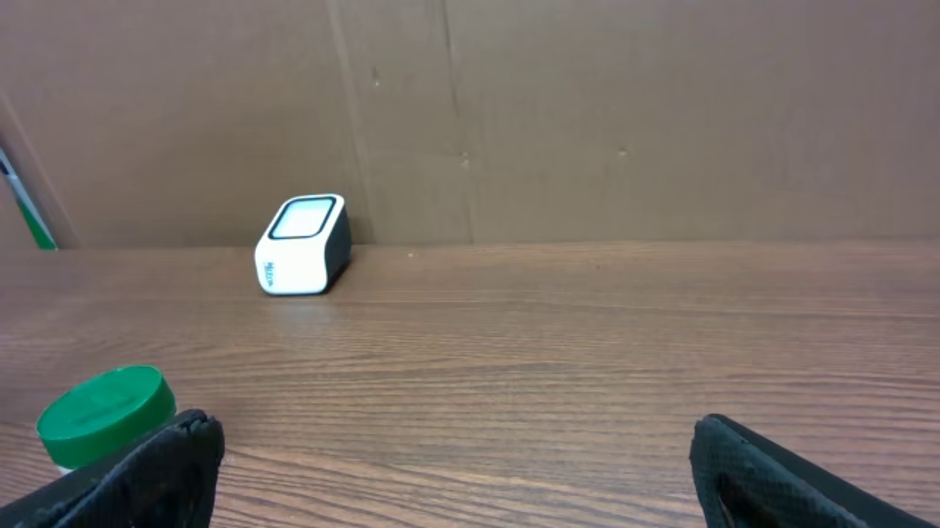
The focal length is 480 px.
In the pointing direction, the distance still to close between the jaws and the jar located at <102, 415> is 14 cm.
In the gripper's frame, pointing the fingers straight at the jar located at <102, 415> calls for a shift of 21 cm left and 13 cm down.
